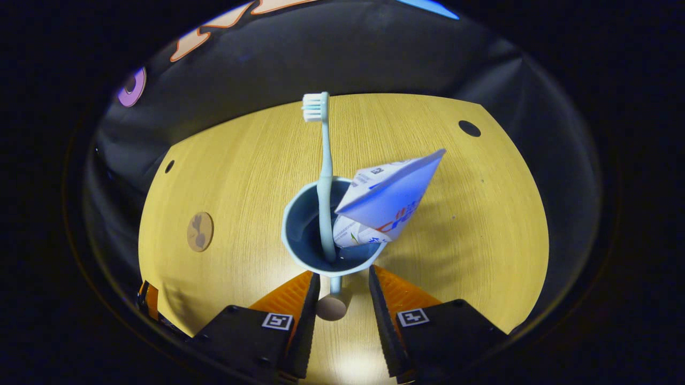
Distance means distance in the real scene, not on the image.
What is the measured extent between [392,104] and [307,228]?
0.342 meters

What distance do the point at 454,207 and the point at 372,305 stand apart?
182 mm

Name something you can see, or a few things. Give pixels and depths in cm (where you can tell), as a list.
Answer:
- round brown coaster [199, 231]: 22.5 cm
- white toothpaste tube [388, 195]
- pale green cup [285, 235]: 10.9 cm
- light toothbrush [324, 160]

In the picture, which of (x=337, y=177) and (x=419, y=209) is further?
(x=419, y=209)

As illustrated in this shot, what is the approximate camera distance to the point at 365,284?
0.179 metres

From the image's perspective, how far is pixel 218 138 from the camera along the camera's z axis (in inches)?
13.21

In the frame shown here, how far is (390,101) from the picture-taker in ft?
1.045

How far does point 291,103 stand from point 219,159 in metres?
0.230

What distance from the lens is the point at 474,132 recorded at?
261 mm

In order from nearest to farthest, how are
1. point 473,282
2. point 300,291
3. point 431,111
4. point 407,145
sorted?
point 300,291 < point 473,282 < point 407,145 < point 431,111

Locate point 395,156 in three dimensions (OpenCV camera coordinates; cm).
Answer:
(8.2, -7.2, 25.0)

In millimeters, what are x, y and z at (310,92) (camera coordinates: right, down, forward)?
(-76, -286, 331)

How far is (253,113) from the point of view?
35.9 cm

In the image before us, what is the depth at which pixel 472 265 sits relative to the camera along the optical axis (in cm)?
16.6

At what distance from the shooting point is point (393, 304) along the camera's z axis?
0.081 meters

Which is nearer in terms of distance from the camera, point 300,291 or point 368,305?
point 300,291

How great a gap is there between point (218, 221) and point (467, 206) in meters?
0.395

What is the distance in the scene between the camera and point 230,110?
0.329 m
